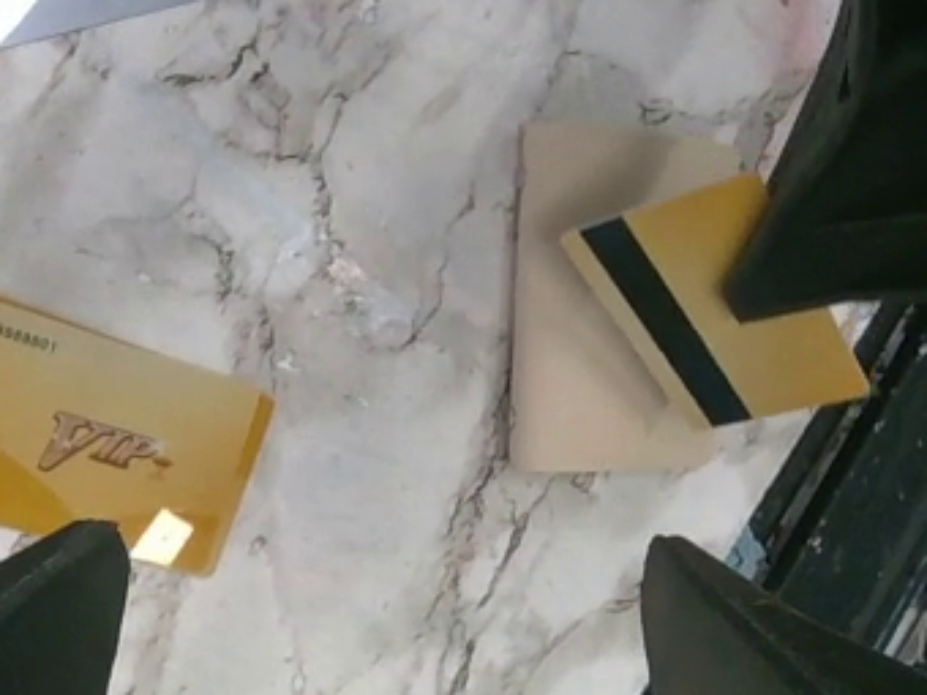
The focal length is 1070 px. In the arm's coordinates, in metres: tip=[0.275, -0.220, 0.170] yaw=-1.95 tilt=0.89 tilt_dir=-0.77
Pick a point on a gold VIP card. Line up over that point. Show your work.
Gold VIP card: at (34, 423)
Going straight down, the gripper lands at: (153, 465)
Error right in the image ~ -0.030 m
Error up in the image ~ 0.012 m
Image right, in the arm's axes = (cos(yaw), sin(yaw)) = (cos(-1.95), sin(-1.95)) = (-0.370, -0.929)
Image up, in the arm's axes = (-sin(yaw), cos(yaw)) = (0.929, -0.370)
Move = error right * image right + error up * image up = -0.030 * (-0.370, -0.929) + 0.012 * (0.929, -0.370) = (0.022, 0.023) m
New position = tip + move = (0.275, -0.220) + (0.022, 0.023) = (0.297, -0.197) m
Distance to move = sqrt(0.022**2 + 0.023**2) = 0.032 m
Lined up before moving (within 0.02 m)? 0.032 >= 0.02, so no
